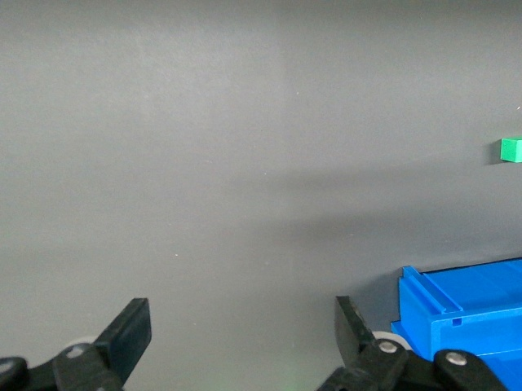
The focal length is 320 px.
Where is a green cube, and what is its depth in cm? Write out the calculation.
Location: (510, 156)
Edges: (510, 138), (510, 161)
Size in pixels = 161 − 138 = 23 px
Physical size ≈ 3.8 cm
Distance = focal length × physical size ÷ size in pixels = 320 × 3.8 ÷ 23 = 52.9 cm
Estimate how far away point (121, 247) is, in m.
0.548
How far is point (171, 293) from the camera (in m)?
0.573
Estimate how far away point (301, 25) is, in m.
0.464
